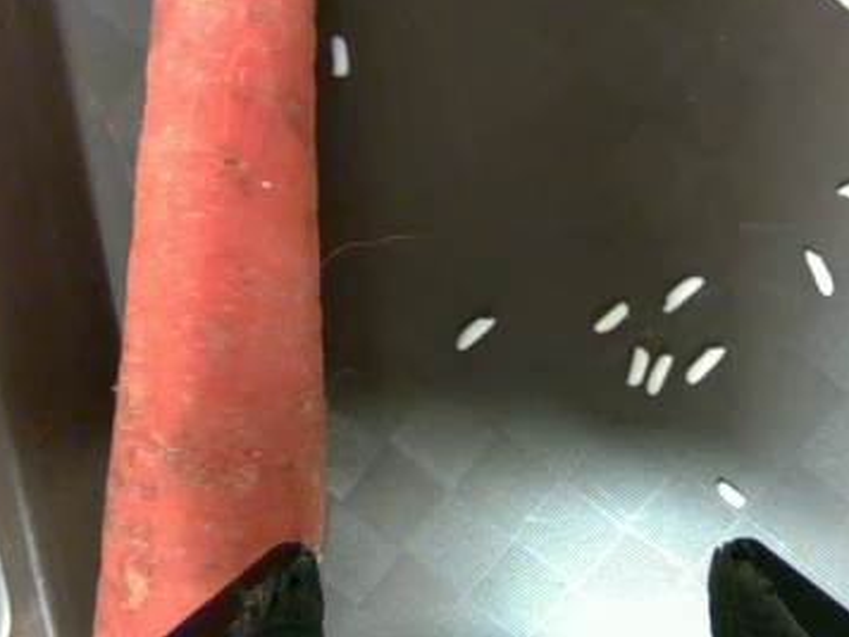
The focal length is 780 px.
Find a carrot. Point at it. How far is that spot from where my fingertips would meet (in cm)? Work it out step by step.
Where the fingertips would meet: pixel (507, 580), depth: about 9.5 cm
Carrot: pixel (215, 471), depth: about 9.6 cm
Ahead = object depth - fingertip depth = 9.6 - 9.5 = 0.1 cm
Right of the fingertips: about -3.6 cm
Down from the fingertips: about -1.3 cm
Distance = sqrt(ahead^2 + right^2 + down^2) = sqrt(0.1^2 + (-3.6)^2 + (-1.3)^2) = 3.8 cm
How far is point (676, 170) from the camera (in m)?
0.111
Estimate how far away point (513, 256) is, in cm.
11.4
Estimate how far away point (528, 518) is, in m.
0.120
